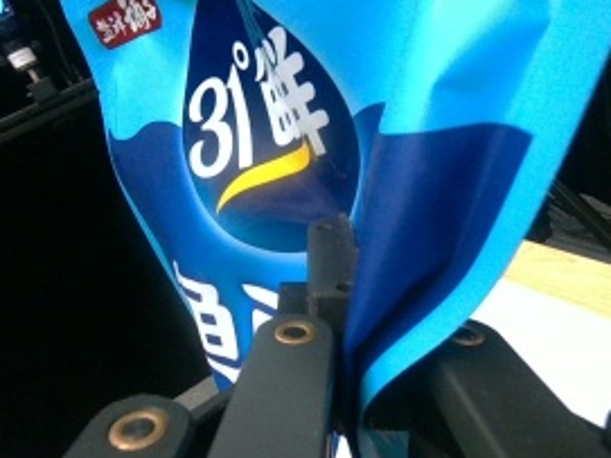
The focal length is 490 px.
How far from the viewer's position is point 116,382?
1.130 meters

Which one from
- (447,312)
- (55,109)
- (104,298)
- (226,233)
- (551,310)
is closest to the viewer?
(447,312)

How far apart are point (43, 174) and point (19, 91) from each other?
0.555ft

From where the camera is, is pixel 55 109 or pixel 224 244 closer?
pixel 224 244

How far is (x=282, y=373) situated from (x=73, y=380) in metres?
1.188

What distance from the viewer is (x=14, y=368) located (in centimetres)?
102.6

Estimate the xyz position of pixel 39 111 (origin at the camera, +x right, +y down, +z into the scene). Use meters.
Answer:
(-0.515, -0.227, 0.941)

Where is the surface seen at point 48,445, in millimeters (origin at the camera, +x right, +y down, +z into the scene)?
(-579, 488, 1086)

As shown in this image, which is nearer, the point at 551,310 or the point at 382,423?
the point at 382,423

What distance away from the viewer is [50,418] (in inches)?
42.48

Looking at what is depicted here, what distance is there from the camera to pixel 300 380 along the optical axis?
0.209 feet

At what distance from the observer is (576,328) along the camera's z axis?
17.48 inches

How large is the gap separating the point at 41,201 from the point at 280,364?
1069 millimetres

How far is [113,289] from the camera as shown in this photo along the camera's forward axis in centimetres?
108.8

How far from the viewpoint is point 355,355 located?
0.075m

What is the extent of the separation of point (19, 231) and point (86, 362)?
0.327 metres

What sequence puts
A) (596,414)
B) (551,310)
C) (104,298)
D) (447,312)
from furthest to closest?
(104,298), (551,310), (596,414), (447,312)

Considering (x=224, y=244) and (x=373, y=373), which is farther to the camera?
(x=224, y=244)

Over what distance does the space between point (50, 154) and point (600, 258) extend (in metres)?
1.413

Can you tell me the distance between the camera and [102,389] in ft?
3.670

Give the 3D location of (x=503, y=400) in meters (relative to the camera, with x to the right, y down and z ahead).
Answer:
(0.025, 0.021, 0.061)

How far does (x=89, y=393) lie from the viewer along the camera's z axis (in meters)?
1.107
